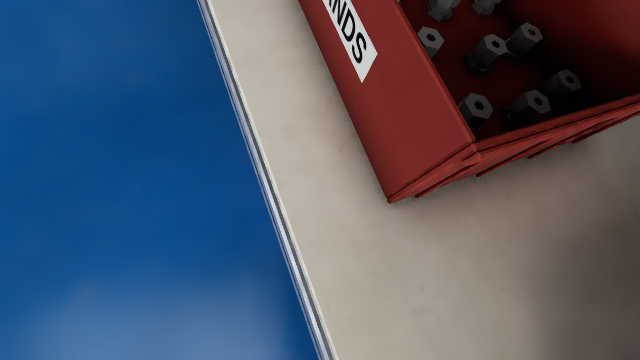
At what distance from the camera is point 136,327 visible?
1.160 ft

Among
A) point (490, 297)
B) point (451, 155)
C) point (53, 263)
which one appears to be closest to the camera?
point (451, 155)

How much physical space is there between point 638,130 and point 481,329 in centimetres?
33.3

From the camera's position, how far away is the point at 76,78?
17.68 inches

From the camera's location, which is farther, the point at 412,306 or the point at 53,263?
the point at 53,263

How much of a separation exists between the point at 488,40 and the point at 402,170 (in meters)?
0.188

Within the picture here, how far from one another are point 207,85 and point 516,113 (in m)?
0.461

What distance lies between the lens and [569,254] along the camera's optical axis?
0.249 metres

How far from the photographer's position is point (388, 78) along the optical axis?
18.5cm

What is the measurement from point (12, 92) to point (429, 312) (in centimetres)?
62.8

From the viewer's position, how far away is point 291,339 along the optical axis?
38.5cm

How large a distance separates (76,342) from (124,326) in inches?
2.00

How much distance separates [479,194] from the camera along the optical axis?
0.251m

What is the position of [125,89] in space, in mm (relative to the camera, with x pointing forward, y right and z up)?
(460, -320, 149)

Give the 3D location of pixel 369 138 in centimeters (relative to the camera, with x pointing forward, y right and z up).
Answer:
(22.8, 4.0, 3.4)

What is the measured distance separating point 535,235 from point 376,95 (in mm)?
193

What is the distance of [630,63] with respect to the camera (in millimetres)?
259

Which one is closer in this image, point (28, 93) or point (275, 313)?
point (275, 313)

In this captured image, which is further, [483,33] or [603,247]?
[483,33]

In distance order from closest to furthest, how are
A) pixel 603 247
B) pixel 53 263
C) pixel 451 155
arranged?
pixel 451 155 → pixel 603 247 → pixel 53 263

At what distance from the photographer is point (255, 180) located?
45.3 cm

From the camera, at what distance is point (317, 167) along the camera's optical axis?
227 mm

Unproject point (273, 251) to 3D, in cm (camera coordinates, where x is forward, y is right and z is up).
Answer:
(42.0, -7.0, -10.8)
